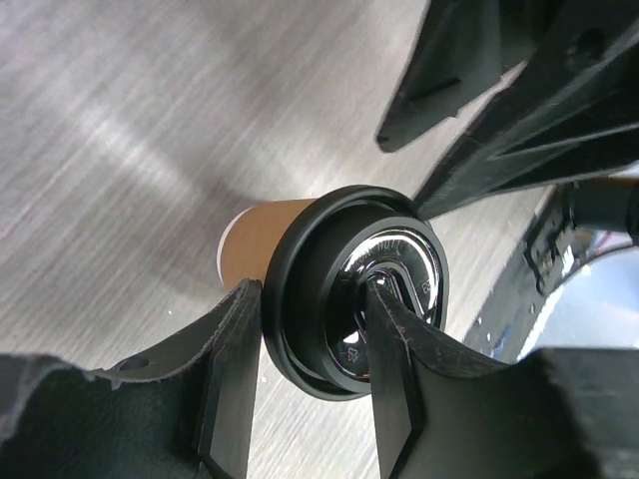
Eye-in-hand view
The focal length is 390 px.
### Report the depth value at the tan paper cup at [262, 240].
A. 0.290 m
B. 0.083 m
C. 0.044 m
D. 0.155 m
D

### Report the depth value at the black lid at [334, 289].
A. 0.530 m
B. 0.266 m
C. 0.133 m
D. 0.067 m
C

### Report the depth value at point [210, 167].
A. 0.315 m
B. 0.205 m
B

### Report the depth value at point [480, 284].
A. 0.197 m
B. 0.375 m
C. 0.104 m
B

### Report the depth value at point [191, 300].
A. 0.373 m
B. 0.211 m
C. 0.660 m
B

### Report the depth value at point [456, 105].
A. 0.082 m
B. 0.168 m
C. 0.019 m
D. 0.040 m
B

